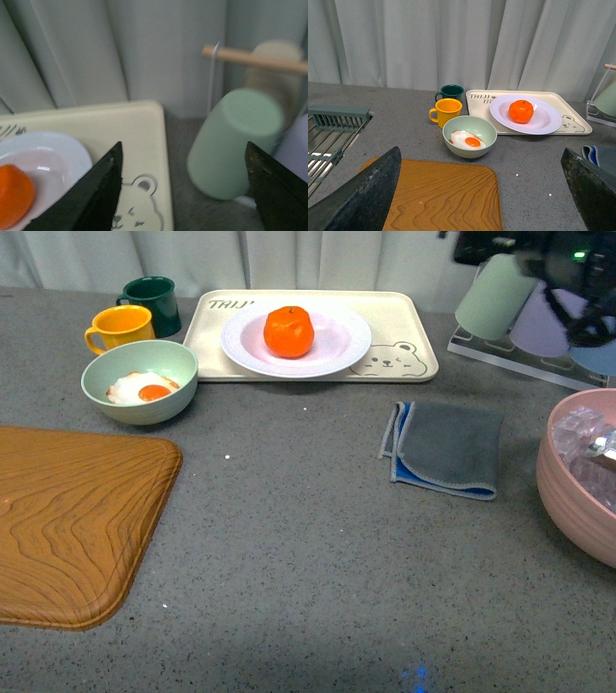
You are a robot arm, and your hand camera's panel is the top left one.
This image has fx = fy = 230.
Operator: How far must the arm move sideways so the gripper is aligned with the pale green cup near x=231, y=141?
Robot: Right by 5.0 cm
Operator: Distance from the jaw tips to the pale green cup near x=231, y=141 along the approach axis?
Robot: Approx. 6.8 cm
